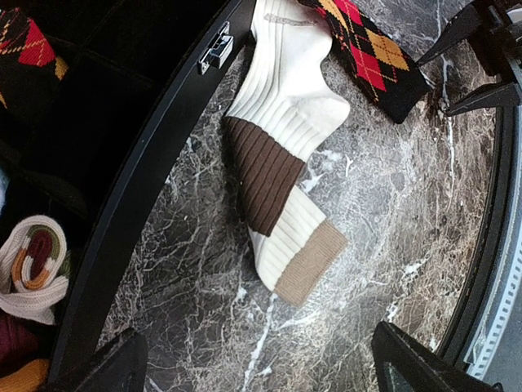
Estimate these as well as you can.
Measure the sideways offset of the argyle sock near <385, 73> from the jaws. Just about 11.7 cm right.
please estimate depth for the argyle sock near <385, 73> Its depth is about 22.1 cm.
wrist camera: gripper needs up or down to point at the argyle sock near <385, 73>? Move up in the image.
